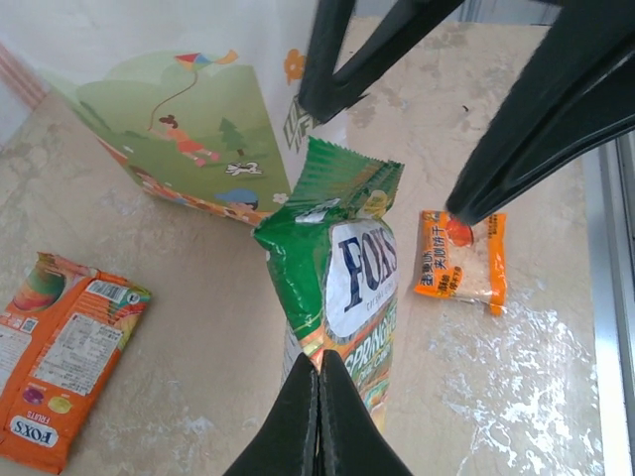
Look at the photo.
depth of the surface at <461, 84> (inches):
19
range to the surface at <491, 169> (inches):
3
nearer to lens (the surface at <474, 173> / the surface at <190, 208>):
surface at <474, 173>
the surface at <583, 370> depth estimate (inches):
12
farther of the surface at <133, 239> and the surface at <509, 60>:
surface at <509, 60>
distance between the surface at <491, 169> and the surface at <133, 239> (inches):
16
